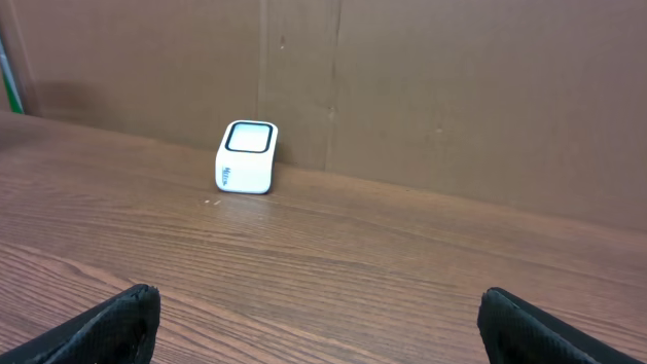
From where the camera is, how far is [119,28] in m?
0.670

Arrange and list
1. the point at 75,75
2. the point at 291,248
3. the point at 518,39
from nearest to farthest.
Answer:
the point at 291,248, the point at 518,39, the point at 75,75

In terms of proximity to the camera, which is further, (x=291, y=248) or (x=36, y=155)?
(x=36, y=155)

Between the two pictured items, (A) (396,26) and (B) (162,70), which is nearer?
(A) (396,26)

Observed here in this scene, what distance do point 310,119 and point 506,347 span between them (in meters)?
0.569

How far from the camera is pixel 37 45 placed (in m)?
0.753

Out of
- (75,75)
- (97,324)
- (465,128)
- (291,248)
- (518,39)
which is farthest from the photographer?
(75,75)

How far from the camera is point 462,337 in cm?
31.9

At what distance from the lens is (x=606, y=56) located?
0.458 meters

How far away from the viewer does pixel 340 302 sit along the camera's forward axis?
1.138ft

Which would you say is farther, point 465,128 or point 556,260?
point 465,128

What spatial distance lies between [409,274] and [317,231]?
136 millimetres

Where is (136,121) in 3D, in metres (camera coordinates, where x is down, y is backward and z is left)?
(-0.137, -0.752, 0.426)

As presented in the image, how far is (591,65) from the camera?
1.532 feet

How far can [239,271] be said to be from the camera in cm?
37.6

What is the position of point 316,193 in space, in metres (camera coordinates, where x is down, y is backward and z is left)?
(0.020, -0.564, 0.012)

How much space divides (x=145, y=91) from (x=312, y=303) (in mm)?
616

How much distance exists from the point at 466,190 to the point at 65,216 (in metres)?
0.618

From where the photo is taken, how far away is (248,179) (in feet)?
1.735

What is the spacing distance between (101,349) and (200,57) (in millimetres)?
662

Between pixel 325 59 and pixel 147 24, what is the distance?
1.221 feet

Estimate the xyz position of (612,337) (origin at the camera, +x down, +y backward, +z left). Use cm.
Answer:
(15.7, -33.7, -29.2)

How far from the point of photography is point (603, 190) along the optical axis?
20.70 inches
